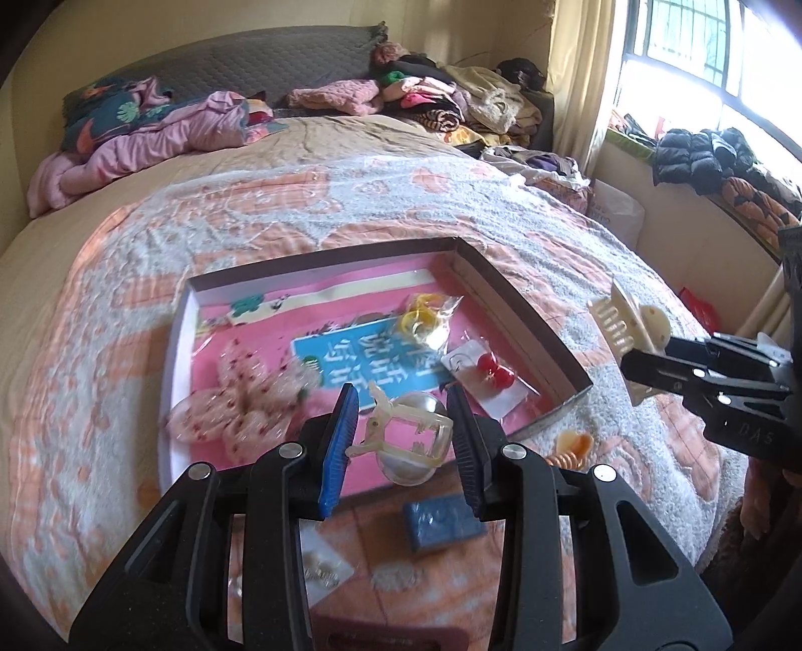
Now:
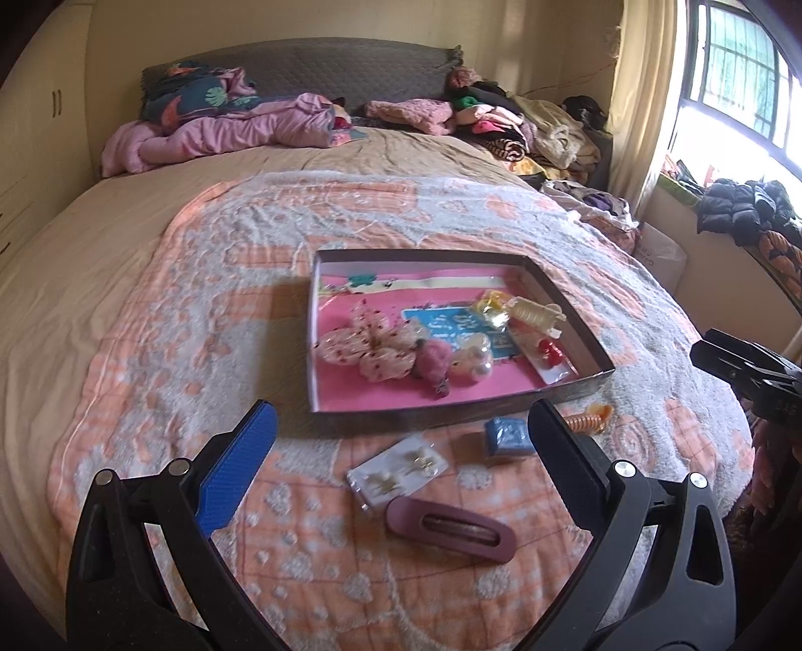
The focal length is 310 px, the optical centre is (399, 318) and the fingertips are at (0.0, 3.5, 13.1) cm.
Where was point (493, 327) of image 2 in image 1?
[416, 344]
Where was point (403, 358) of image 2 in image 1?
[271, 430]
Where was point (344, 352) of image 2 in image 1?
[202, 426]
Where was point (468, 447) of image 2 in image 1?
[384, 537]
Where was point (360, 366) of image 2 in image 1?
[224, 443]
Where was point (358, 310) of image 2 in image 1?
[227, 355]
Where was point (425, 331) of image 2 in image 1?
[312, 374]
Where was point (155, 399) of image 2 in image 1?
[56, 488]
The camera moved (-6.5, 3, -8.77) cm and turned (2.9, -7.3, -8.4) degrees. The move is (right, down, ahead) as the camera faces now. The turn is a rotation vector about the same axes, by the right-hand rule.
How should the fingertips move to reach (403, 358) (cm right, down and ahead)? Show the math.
Match in image 1: (271, 430)
Lens distortion: too large to triangulate
Estimated depth ≈ 25.6 cm
Right of the camera = (x - centre x) · depth / focal length = (403 - 399) · 25.6 / 310 = 0.3 cm
Down from the camera = (y - centre y) · depth / focal length = (358 - 318) · 25.6 / 310 = 3.3 cm
Offset = (right, down, depth) - fingertips = (0.3, 3.3, 25.6) - (0.0, 3.5, 13.1) = (0.3, -0.2, 12.5) cm
Between the fingers? no
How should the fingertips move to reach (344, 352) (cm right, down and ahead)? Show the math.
Match in image 1: (202, 426)
Lens distortion: too large to triangulate
Estimated depth ≈ 25.5 cm
Right of the camera = (x - centre x) · depth / focal length = (344 - 399) · 25.5 / 310 = -4.5 cm
Down from the camera = (y - centre y) · depth / focal length = (352 - 318) · 25.5 / 310 = 2.8 cm
Offset = (right, down, depth) - fingertips = (-4.5, 2.8, 25.5) - (0.0, 3.5, 13.1) = (-4.5, -0.7, 12.4) cm
Between the fingers? no
